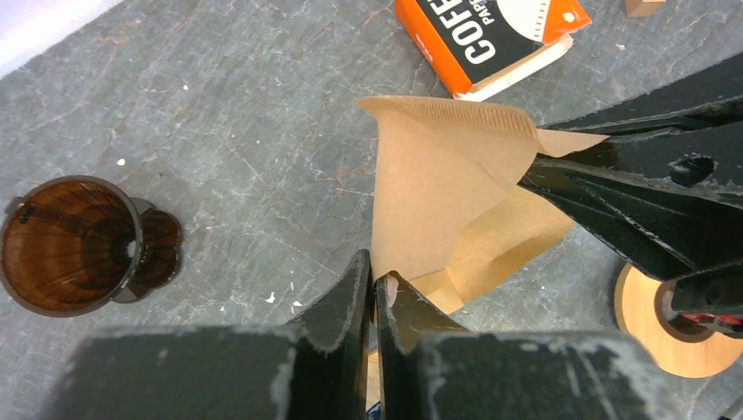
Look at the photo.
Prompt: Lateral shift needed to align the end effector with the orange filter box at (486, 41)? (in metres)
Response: It's 0.102m to the right.

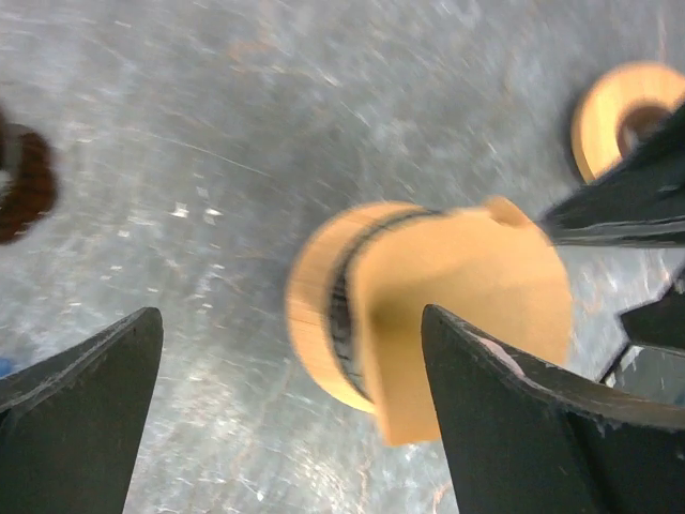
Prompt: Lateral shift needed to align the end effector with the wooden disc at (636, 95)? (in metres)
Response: It's 0.279m to the right.

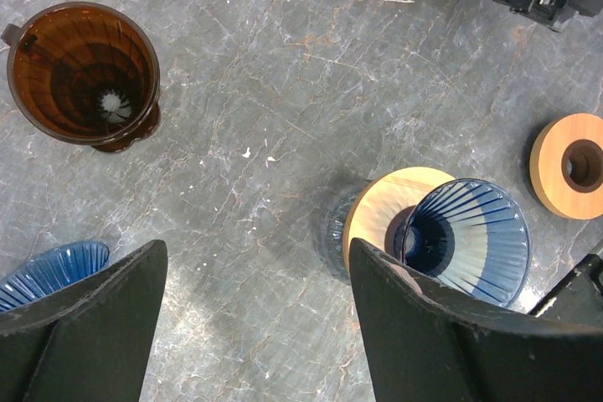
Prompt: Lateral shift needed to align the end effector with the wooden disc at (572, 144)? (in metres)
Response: It's 0.353m to the right.

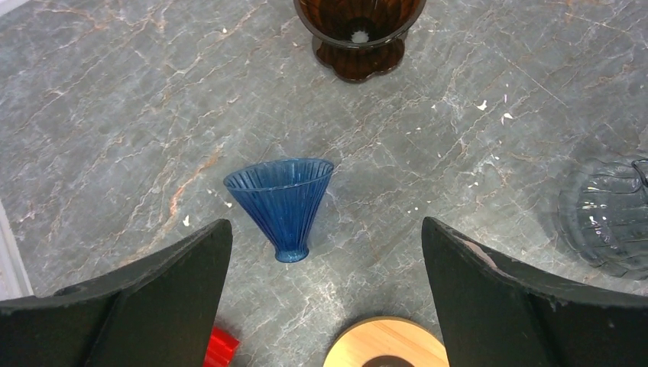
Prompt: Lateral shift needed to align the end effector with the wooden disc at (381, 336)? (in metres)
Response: It's 0.047m to the right.

